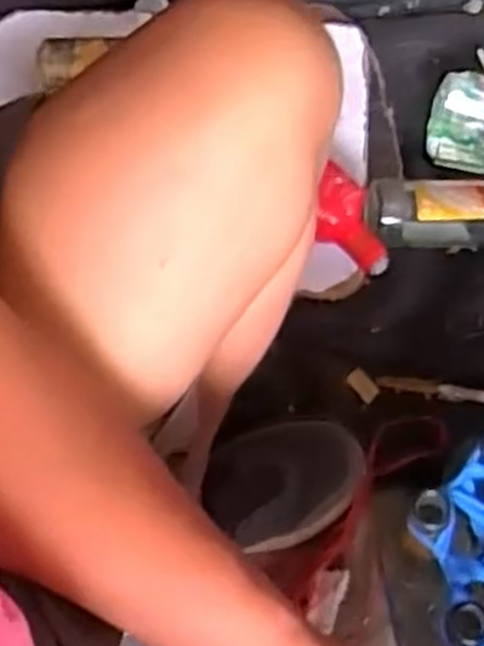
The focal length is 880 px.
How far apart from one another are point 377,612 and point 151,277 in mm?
476

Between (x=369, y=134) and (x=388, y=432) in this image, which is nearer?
(x=388, y=432)

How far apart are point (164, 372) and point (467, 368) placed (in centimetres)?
50.2

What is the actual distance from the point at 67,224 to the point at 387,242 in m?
0.528

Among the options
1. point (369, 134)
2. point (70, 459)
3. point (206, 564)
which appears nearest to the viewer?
point (70, 459)

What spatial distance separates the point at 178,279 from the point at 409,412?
0.484 m

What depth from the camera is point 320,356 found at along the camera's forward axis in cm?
86.3

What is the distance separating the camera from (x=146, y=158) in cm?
39.6

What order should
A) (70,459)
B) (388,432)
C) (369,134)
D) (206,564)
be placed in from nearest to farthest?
(70,459) < (206,564) < (388,432) < (369,134)

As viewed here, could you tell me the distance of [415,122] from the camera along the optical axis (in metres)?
0.956

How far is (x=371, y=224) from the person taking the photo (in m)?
0.874

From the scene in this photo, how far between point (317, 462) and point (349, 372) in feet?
0.363

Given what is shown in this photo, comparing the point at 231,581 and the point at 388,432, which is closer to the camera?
the point at 231,581

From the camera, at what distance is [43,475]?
0.364 metres

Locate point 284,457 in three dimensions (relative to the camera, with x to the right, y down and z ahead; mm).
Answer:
(39, 122, 800)

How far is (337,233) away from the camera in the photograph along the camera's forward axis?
862 millimetres

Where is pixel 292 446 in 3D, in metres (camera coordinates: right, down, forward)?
(0.047, 0.112, 0.802)

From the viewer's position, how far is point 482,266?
89.8 centimetres

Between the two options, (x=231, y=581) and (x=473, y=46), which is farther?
(x=473, y=46)

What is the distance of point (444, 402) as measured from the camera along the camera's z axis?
852mm

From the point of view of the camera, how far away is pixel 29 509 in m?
0.365

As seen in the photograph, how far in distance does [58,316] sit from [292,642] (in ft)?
0.645

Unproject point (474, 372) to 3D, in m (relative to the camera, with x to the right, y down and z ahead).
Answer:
(0.232, 0.049, 0.864)
